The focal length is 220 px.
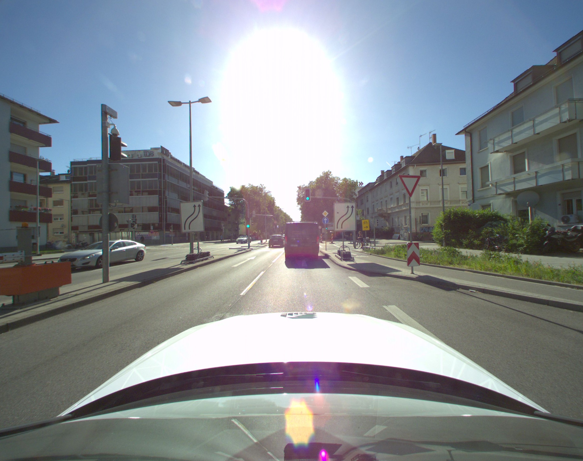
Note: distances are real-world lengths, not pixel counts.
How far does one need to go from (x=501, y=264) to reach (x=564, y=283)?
2994mm

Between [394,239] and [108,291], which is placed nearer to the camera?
[108,291]

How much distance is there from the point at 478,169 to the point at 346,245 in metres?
15.4

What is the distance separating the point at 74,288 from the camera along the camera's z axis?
581cm

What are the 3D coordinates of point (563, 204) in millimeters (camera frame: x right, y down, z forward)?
(21346, -1927, 17393)

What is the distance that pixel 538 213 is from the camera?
15.7m

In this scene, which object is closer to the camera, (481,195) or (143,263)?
(143,263)

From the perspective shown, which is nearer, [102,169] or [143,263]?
[102,169]

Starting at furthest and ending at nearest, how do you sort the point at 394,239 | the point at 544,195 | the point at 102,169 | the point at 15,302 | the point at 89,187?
the point at 89,187 > the point at 394,239 > the point at 544,195 > the point at 102,169 > the point at 15,302

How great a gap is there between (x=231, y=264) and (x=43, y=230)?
26.5m

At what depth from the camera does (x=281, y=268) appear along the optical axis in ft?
30.6

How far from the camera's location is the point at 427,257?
10.2 m

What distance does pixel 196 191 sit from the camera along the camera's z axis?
2205 inches

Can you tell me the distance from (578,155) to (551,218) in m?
4.04

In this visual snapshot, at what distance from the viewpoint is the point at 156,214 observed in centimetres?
4225

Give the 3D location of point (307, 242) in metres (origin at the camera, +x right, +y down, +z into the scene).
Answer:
(0.67, 0.71, 12.25)

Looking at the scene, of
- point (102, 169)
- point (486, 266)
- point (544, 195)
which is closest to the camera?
point (102, 169)

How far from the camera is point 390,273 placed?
7305 millimetres

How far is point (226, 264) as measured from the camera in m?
10.8

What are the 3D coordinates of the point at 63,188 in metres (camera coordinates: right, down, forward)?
(-46.33, -8.13, 43.63)

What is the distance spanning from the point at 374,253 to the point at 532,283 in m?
9.00

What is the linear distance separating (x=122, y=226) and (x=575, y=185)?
58.9 meters

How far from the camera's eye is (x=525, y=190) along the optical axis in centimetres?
1649
